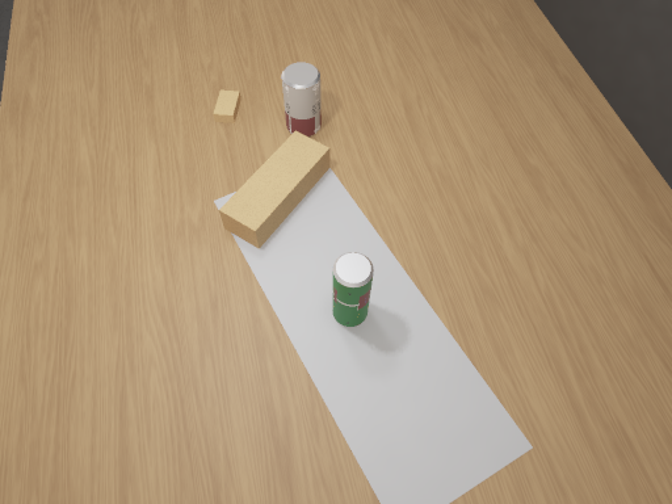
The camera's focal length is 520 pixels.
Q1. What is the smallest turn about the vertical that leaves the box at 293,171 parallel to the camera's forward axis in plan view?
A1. 32°.

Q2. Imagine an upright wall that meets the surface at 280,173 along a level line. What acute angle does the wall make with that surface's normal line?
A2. 0°.

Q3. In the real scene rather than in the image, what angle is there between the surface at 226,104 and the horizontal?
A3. 0°.

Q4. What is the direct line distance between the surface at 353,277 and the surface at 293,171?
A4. 27 cm.

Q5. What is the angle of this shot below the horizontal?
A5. 58°.

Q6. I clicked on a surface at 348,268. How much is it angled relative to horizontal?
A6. 0°.

